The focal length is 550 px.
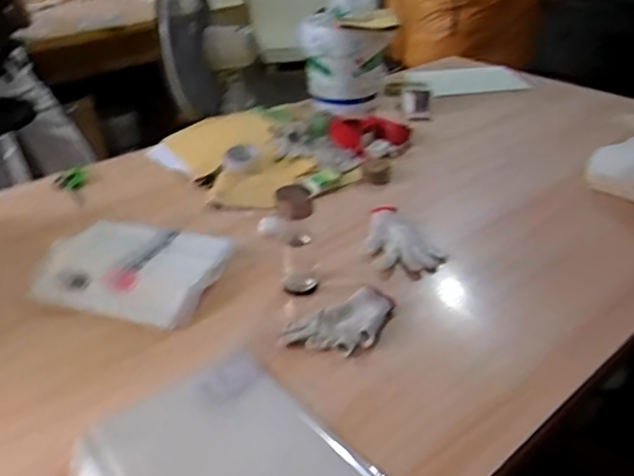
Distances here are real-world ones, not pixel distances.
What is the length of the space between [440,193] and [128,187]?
0.750m

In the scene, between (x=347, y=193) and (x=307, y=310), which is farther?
(x=347, y=193)

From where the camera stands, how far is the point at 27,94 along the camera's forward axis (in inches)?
90.87

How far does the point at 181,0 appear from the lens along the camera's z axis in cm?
156.1

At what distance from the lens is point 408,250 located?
3.319ft

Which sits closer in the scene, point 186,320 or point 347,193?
point 186,320

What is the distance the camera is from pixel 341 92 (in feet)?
5.180

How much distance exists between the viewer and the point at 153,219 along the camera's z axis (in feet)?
3.918

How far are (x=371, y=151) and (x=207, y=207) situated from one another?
43.0 centimetres

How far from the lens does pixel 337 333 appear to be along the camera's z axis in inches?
33.08

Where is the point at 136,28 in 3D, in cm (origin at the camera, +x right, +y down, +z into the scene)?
(-86.9, -100.8, 263.2)

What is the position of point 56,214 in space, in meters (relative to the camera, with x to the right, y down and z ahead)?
(-0.569, -0.051, 1.206)

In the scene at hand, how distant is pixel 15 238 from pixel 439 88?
4.302 feet

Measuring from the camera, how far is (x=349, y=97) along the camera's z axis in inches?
63.08

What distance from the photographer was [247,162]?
1.278m

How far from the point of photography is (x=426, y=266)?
981 mm

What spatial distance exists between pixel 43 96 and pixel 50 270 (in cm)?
166.6

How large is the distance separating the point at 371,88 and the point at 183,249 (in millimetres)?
845

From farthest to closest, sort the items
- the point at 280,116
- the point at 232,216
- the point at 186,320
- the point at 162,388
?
the point at 280,116, the point at 232,216, the point at 186,320, the point at 162,388

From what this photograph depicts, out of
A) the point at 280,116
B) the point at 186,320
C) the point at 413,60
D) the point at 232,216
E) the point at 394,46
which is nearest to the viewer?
the point at 186,320

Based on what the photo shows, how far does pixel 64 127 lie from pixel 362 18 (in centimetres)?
171.1

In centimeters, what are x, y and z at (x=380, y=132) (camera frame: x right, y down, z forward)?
(16.4, -27.6, 141.5)

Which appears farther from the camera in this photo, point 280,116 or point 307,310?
point 280,116
